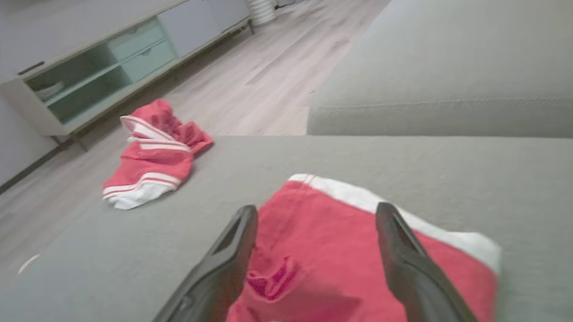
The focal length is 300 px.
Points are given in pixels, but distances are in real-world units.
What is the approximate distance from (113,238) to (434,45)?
0.60 m

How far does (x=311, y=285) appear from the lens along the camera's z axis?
142 mm

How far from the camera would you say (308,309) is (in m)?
0.14

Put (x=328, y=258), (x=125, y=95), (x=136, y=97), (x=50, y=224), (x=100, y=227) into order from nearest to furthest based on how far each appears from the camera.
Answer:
(x=328, y=258) < (x=100, y=227) < (x=50, y=224) < (x=125, y=95) < (x=136, y=97)

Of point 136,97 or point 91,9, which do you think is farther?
point 136,97

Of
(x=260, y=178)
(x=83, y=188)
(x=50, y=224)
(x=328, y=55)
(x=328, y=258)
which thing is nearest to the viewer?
(x=328, y=258)

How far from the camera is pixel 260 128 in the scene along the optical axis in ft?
4.55

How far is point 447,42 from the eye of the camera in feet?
1.76

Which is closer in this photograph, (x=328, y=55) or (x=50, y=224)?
(x=50, y=224)

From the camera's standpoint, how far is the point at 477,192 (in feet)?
0.77

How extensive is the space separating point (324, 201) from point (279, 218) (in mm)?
35

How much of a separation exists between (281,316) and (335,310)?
0.03 metres

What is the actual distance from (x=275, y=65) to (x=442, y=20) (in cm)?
153.5

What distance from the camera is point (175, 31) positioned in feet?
7.96

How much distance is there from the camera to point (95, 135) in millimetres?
2145

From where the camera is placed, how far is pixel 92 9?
2.27 metres

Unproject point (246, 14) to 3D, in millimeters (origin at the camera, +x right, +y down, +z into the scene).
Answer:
(-385, -1421, 3068)

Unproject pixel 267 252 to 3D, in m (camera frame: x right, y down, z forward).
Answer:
(-0.012, 0.058, 0.185)

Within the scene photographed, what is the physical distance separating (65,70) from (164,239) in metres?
2.11

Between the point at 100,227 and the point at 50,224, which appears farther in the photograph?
the point at 50,224

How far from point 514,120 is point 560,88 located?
0.07m

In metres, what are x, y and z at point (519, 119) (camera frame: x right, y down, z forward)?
(0.331, -0.061, 0.396)

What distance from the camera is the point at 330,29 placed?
94.16 inches
